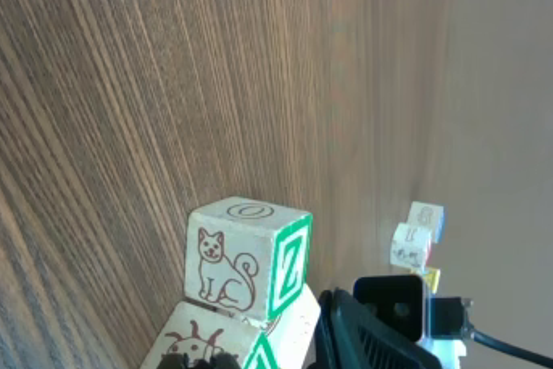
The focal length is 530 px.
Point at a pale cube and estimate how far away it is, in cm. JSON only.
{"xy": [200, 332], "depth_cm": 15.9}
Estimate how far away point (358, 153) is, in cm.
32.2
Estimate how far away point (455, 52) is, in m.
0.53
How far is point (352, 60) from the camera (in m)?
0.28
